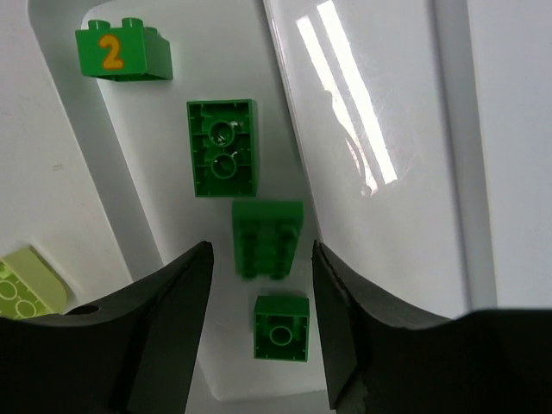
Query: Compute the distance along the gripper's forward axis from the finger tips to the small dark green lego seen at (131, 52).
Result: 0.067 metres.
Query: Is the small green brick seen at (31, 291) less than 0.09 metres away from the gripper tips or not?
Result: No.
Query: With respect to the gripper, is the small dark green lego seen at (131, 52) located on the left or on the right?
Result: Left.
